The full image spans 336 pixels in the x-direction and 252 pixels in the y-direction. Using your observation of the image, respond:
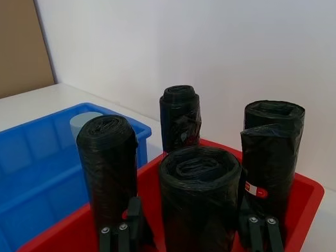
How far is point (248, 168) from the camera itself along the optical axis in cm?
21.6

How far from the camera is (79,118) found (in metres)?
0.382

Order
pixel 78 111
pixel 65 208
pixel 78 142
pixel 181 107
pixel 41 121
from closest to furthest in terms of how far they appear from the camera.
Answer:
pixel 78 142
pixel 181 107
pixel 65 208
pixel 41 121
pixel 78 111

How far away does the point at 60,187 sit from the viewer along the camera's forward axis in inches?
11.52

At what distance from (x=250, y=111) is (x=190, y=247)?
0.111 m

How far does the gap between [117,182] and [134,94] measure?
39.9 cm

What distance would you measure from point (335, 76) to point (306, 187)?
13.7 centimetres

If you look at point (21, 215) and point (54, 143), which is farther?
point (54, 143)

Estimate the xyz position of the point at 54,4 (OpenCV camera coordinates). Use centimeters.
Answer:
(-28.5, -30.6, 64.3)

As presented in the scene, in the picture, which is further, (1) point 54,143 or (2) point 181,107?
(1) point 54,143

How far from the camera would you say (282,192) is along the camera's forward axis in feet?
0.707

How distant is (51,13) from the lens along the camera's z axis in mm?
673

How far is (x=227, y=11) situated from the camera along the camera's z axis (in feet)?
1.137

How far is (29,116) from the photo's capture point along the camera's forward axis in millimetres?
601

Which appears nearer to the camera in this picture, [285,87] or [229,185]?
[229,185]

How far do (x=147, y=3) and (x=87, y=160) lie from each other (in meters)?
0.350

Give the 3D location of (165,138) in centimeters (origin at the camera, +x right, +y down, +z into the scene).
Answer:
(-0.2, 1.3, 26.6)

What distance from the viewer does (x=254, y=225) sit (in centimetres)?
13.3

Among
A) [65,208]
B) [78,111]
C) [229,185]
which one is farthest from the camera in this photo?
[78,111]

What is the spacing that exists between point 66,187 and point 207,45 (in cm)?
28.1

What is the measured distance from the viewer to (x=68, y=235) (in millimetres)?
230

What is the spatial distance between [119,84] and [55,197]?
35.2 centimetres

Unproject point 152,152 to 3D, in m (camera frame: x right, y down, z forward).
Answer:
(-0.028, 0.048, 0.457)
